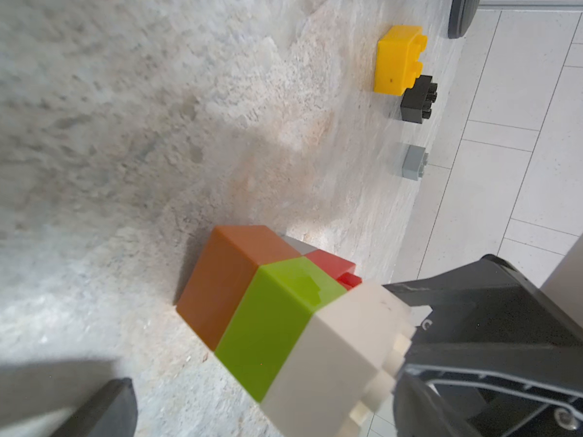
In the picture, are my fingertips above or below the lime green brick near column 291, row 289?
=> In the picture, the fingertips are below the lime green brick near column 291, row 289.
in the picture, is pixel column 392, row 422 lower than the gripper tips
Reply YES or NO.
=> YES.
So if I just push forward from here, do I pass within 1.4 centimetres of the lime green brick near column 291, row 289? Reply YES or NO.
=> NO.
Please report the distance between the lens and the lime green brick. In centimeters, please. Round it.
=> That's 9 centimetres.
